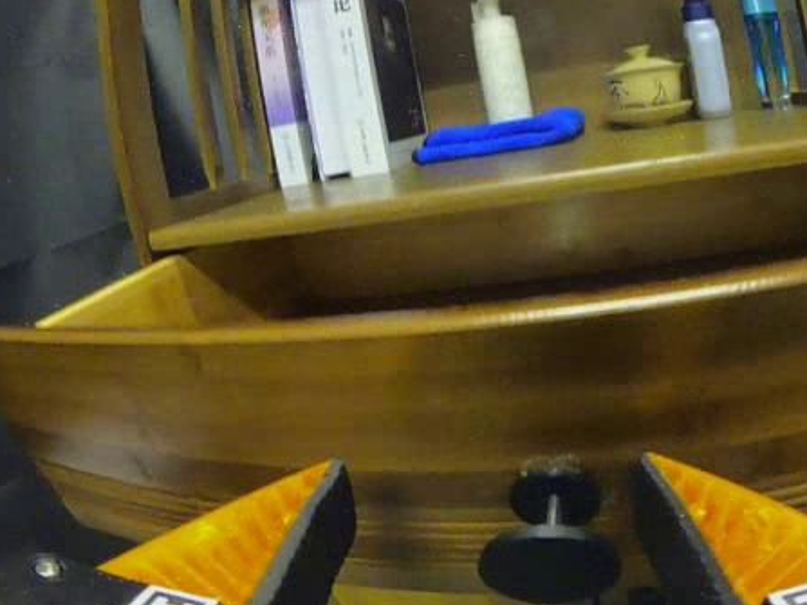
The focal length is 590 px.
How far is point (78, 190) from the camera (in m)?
0.831
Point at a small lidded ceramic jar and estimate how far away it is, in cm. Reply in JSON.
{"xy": [649, 85], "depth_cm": 50.3}
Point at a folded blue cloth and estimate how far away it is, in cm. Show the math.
Location: (497, 134)
Endpoints: (416, 151), (583, 121)
Size in pixels = sqrt((583 - 416)^2 + (151 - 121)^2) = 170 px
Actual size ≈ 14.6 cm
Depth = focal length * actual size / size in pixels = 590 * 14.6 / 170 = 50.7 cm
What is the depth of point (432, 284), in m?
0.484
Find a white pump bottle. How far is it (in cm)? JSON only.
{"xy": [497, 46], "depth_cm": 52.4}
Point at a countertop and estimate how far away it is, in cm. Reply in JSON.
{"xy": [759, 141], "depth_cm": 30.4}
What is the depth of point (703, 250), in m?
0.451
